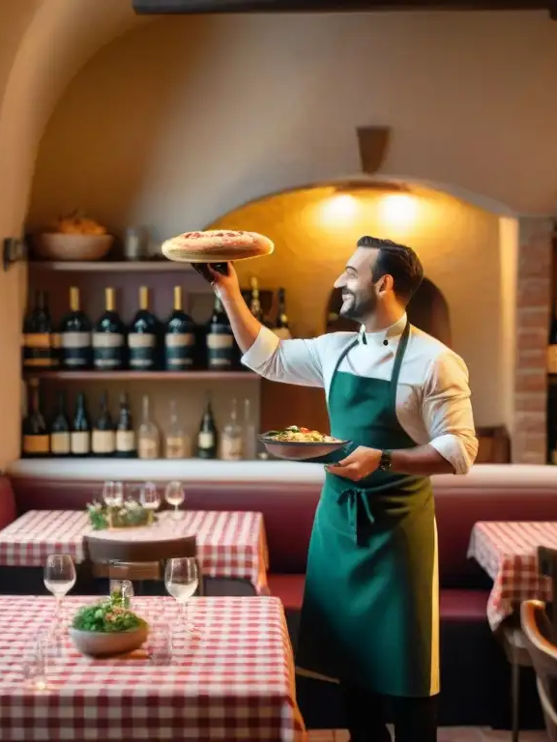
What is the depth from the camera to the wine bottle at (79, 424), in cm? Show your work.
Edge pixels: (80, 393), (80, 455)
True size across the line of sight ≈ 31.0 cm
Size in the image = 455 - 393 = 62 px
Focal length ≈ 1090 px
Distance from the camera = focal length * true size / size in the image = 1090 * 31.0 / 62 = 545.0 cm
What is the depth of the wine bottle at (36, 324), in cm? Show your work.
Edge pixels: (37, 291), (38, 367)
True size across the line of sight ≈ 37.3 cm
Size in the image = sqrt((38 - 37)^2 + (367 - 291)^2) = 76 px
Distance from the camera = focal length * true size / size in the image = 1090 * 37.3 / 76 = 535.0 cm
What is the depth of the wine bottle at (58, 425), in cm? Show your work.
Edge pixels: (61, 394), (61, 455)
True size across the line of sight ≈ 30.1 cm
Size in the image = 455 - 394 = 61 px
Distance from the camera = focal length * true size / size in the image = 1090 * 30.1 / 61 = 537.9 cm
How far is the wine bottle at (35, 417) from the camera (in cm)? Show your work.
Edge pixels: (35, 378), (35, 455)
True size across the line of sight ≈ 38.2 cm
Size in the image = 455 - 378 = 77 px
Distance from the camera = focal length * true size / size in the image = 1090 * 38.2 / 77 = 540.8 cm
